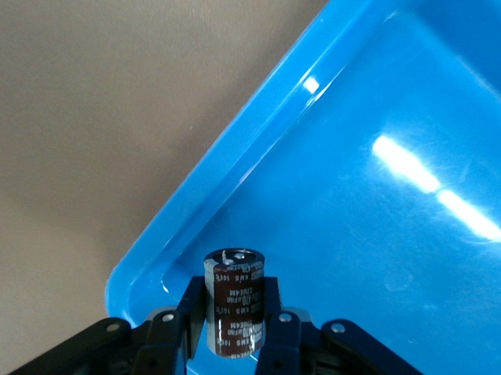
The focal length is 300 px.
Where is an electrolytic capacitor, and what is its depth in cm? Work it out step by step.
Pixel: (235, 320)
Opposite edges: (233, 248), (237, 358)
Apparent size = √((237 − 233)² + (358 − 248)²) = 110 px
Real size ≈ 5.2 cm
Depth = focal length × real size ÷ apparent size = 300 × 5.2 ÷ 110 = 14.2 cm
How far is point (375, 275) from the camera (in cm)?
18.5
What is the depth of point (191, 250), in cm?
18.9
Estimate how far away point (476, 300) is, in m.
0.183
